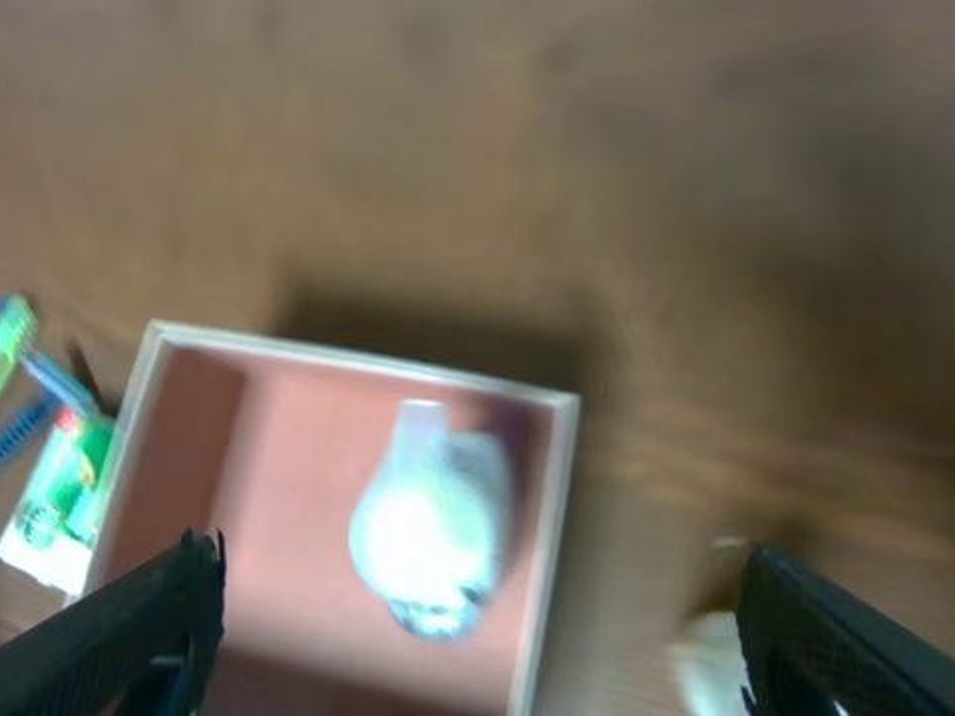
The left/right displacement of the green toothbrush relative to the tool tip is 29 centimetres left.
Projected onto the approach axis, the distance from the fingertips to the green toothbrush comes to 30 centimetres.
